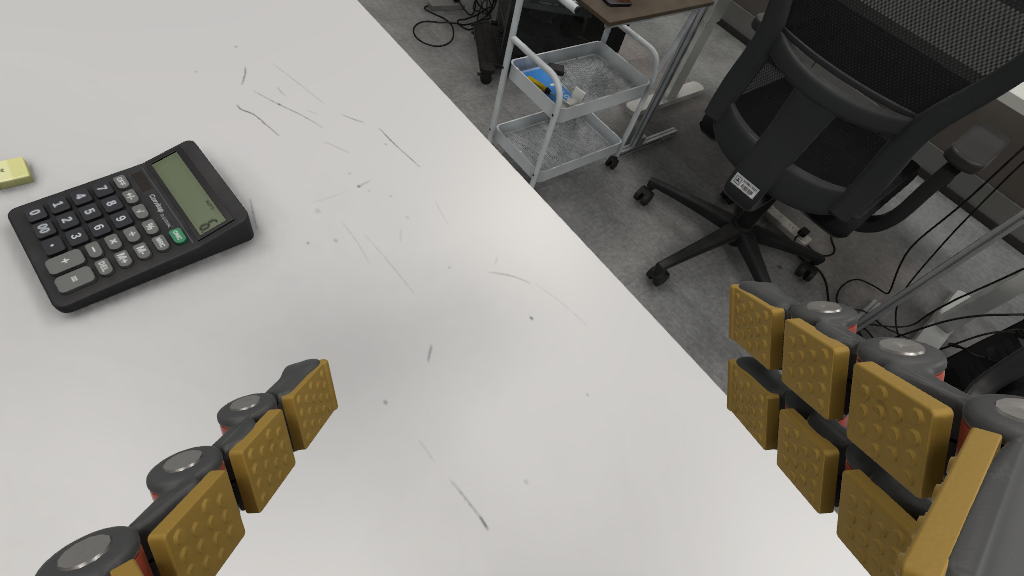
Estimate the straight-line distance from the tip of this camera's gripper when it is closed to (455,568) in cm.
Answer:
24.5

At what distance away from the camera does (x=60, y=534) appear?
0.306 m

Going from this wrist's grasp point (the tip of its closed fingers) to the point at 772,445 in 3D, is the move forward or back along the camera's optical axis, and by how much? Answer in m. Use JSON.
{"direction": "back", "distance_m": 0.022}

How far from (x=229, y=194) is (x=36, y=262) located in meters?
0.147

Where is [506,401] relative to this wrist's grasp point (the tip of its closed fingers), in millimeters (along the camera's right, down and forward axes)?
(-10, 70, 251)

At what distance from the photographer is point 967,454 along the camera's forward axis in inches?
2.84

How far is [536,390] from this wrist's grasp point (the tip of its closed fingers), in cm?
27.1

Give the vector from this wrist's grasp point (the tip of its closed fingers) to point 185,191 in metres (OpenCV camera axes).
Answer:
(-0.298, -0.112, 0.277)

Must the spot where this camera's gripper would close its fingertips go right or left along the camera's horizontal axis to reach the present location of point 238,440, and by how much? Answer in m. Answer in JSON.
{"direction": "left", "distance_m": 0.072}

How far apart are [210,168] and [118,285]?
0.129 meters

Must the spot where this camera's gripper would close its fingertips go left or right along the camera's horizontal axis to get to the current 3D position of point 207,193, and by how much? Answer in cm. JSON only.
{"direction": "left", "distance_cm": 27.6}

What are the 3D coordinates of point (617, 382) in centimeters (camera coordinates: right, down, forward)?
(9.6, 8.6, 45.1)

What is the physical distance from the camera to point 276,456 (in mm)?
130

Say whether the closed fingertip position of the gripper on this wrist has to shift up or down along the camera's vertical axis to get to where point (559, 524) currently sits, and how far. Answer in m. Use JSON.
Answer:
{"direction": "down", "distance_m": 0.151}

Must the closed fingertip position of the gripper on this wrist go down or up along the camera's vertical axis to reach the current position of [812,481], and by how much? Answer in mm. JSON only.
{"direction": "down", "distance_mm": 21}

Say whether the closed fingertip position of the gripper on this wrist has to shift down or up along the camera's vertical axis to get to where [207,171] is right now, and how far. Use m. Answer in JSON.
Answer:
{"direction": "up", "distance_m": 0.133}

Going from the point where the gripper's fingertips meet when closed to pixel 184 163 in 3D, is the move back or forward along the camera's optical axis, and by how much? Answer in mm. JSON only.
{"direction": "forward", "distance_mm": 290}

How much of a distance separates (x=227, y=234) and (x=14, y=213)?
0.166m

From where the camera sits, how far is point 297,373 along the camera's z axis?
0.154 m

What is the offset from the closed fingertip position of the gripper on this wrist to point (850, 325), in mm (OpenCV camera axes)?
(78, -16, -44)
